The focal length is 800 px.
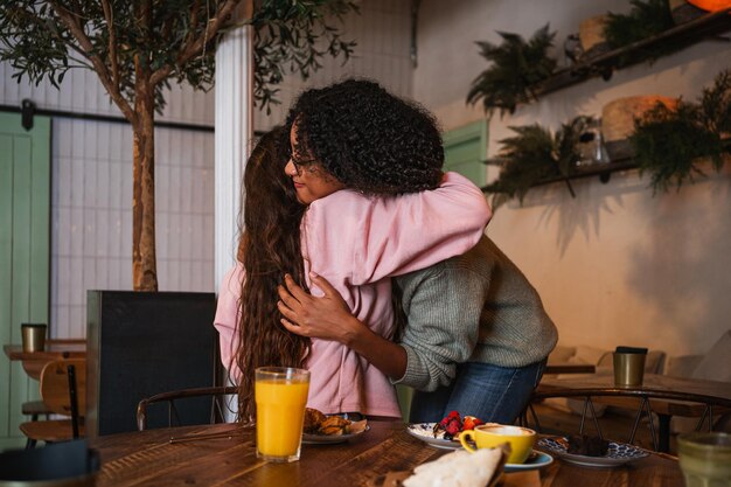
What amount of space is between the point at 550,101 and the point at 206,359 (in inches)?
121

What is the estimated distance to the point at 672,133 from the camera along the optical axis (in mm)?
3439

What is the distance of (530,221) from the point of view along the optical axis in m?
4.84

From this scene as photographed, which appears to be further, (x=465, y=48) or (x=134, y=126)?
(x=465, y=48)

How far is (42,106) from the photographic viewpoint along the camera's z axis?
5016 millimetres

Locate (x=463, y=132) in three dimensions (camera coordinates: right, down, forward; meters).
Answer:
(0.67, -0.76, 5.52)

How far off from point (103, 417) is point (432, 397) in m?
0.92

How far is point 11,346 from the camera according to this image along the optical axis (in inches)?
170

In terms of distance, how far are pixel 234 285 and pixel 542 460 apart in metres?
0.76

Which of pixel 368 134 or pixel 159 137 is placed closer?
pixel 368 134

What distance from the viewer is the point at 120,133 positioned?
5.22m

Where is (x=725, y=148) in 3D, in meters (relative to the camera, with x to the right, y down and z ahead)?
(1.49, -0.39, 3.33)

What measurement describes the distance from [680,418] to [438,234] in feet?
7.11

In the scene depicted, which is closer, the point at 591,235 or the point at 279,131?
the point at 279,131

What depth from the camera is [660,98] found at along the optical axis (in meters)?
3.62

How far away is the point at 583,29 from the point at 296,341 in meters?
3.15

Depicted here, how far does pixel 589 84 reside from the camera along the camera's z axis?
4.38m

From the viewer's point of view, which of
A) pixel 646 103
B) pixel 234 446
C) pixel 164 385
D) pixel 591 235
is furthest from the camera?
pixel 591 235

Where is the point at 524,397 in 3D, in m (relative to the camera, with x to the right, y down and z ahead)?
(0.36, 0.35, 1.80)

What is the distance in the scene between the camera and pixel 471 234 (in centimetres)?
154

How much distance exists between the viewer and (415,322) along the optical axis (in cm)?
163

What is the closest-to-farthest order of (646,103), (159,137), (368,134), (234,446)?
(234,446)
(368,134)
(646,103)
(159,137)

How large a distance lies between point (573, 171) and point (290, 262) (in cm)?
297
